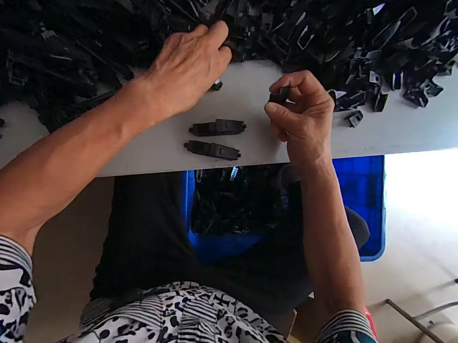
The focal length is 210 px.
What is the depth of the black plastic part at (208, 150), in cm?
30.3
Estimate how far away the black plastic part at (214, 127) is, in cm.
30.4
